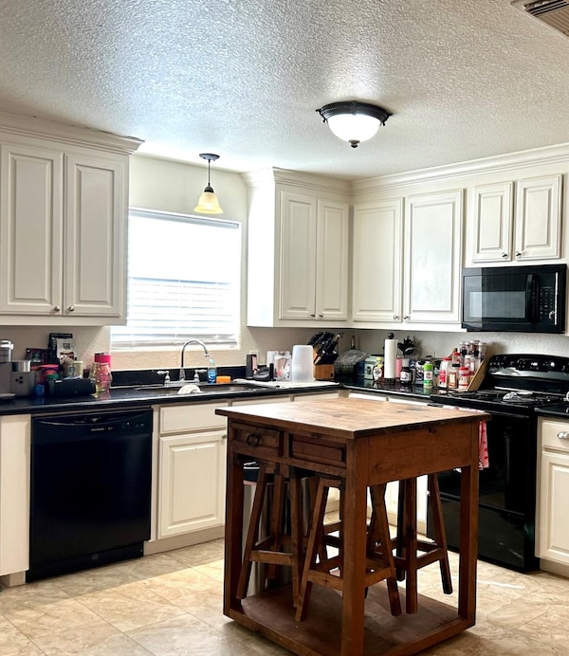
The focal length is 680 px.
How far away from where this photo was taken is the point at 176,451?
3.88 m

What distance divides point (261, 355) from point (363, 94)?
8.15 ft

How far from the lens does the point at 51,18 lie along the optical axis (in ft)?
7.76

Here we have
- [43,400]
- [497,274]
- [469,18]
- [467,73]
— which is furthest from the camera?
[497,274]

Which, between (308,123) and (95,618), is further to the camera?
(308,123)

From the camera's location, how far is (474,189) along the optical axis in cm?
440

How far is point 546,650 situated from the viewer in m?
2.79

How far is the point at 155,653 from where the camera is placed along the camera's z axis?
8.84 feet

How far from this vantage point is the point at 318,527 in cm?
257

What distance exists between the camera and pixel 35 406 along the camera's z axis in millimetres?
3332

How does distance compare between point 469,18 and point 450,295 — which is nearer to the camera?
point 469,18

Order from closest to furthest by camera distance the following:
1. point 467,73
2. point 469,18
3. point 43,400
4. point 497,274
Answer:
1. point 469,18
2. point 467,73
3. point 43,400
4. point 497,274

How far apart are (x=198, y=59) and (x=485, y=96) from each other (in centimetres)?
131

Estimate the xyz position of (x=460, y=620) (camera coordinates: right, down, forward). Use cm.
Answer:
(75, 124, 286)

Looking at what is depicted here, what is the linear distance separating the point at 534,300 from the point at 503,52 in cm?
180

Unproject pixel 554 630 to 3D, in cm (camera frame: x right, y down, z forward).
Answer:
(119, 133, 297)

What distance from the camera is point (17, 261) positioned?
3559 mm

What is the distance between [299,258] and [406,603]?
266cm

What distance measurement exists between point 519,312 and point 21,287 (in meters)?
2.86

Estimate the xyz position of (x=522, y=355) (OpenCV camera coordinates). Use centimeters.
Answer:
(154, 18, 437)

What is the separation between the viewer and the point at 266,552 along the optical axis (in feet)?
9.19

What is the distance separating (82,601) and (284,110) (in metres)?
2.56
